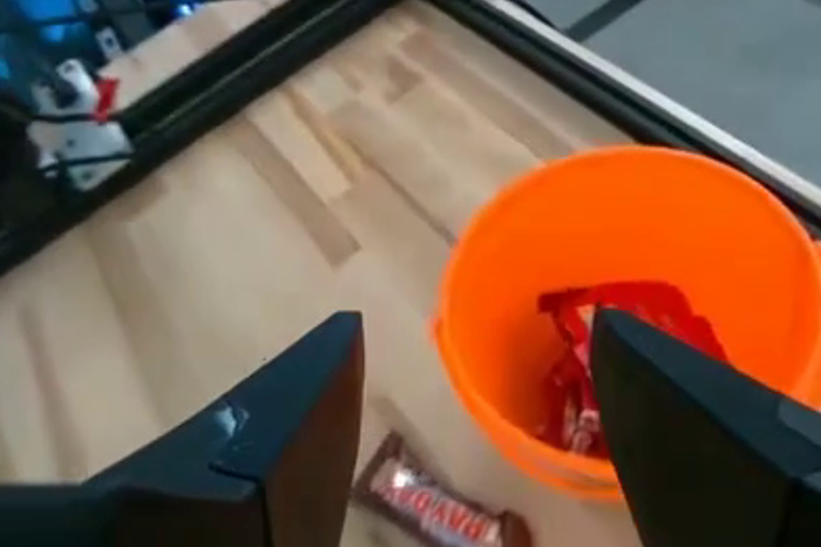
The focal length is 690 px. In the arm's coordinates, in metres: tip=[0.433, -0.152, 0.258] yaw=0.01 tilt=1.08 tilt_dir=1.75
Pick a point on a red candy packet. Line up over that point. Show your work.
Red candy packet: at (654, 300)
Going straight down, the gripper lands: below the picture
Offset right in the picture ≈ 0.040 m
Offset up in the picture ≈ 0.139 m
Picture right, in the arm's axes = (cos(yaw), sin(yaw)) = (cos(0.01), sin(0.01)) = (1.000, 0.010)
Picture up, in the arm's axes = (-sin(yaw), cos(yaw)) = (-0.010, 1.000)
Move = offset right × picture right + offset up × picture up = 0.040 × (1.000, 0.010) + 0.139 × (-0.010, 1.000) = (0.039, 0.139) m
New position = tip + move = (0.433, -0.152) + (0.039, 0.139) = (0.472, -0.013) m
Length of the move = √(0.039² + 0.139²) = 0.144 m
Lined up to begin with (within 0.02 m)? 0.144 ≥ 0.02, so no
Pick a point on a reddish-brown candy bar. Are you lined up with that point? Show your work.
Reddish-brown candy bar: at (478, 535)
Going straight down, the gripper lands: below the picture
Offset right in the picture ≈ -0.061 m
Offset up in the picture ≈ 0.040 m
Picture right, in the arm's axes = (cos(yaw), sin(yaw)) = (cos(0.01), sin(0.01)) = (1.000, 0.010)
Picture up, in the arm's axes = (-sin(yaw), cos(yaw)) = (-0.010, 1.000)
Move = offset right × picture right + offset up × picture up = -0.061 × (1.000, 0.010) + 0.040 × (-0.010, 1.000) = (-0.061, 0.039) m
New position = tip + move = (0.433, -0.152) + (-0.061, 0.039) = (0.372, -0.113) m
Length of the move = √((-0.061)² + 0.039²) = 0.072 m
Lined up (within 0.02 m)? 0.072 ≥ 0.02, so no
